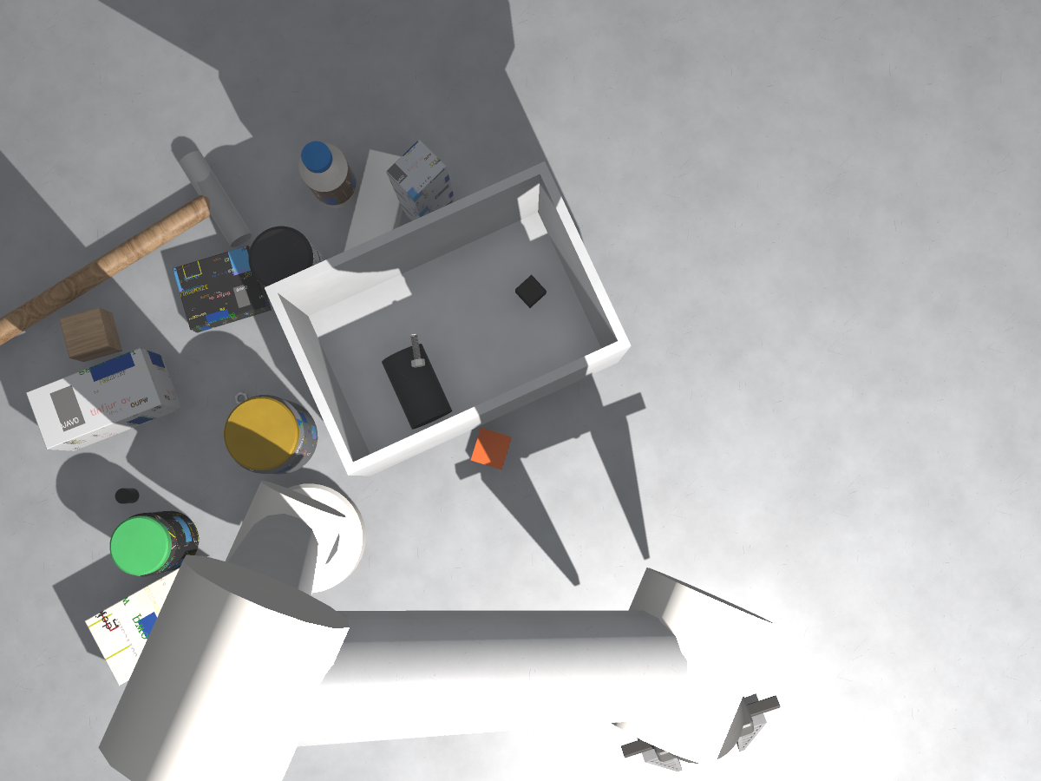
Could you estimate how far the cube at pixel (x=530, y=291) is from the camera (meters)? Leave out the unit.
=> 1.30
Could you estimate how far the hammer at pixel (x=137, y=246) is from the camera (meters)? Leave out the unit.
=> 1.31
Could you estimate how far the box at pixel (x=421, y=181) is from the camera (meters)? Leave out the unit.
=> 1.15
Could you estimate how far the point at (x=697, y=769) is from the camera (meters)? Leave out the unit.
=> 1.29
